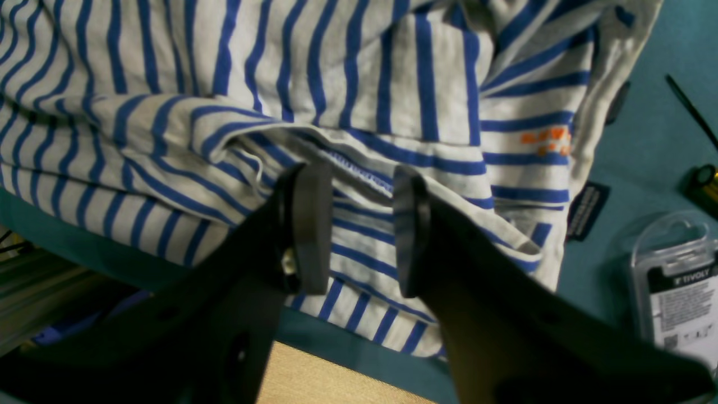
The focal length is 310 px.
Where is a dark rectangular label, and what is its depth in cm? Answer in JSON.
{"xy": [585, 211], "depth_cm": 16.4}
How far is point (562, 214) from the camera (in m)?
0.149
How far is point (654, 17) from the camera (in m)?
0.121
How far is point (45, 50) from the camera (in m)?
0.166
